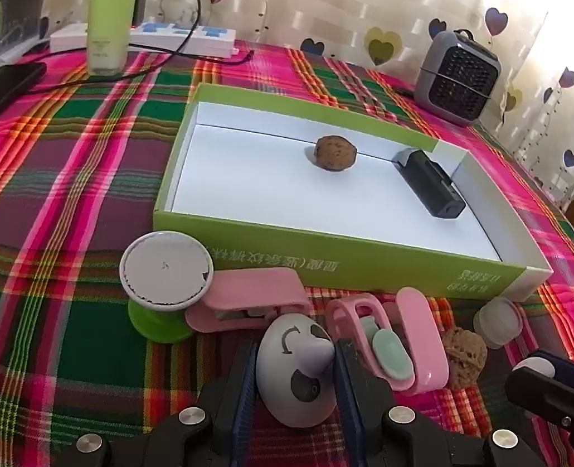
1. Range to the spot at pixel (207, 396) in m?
0.084
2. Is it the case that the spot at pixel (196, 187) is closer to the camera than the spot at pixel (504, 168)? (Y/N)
Y.
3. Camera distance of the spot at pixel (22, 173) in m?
0.170
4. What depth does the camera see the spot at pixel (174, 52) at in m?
0.341
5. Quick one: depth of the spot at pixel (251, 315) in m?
0.134
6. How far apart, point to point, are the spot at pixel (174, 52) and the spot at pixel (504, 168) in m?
0.443
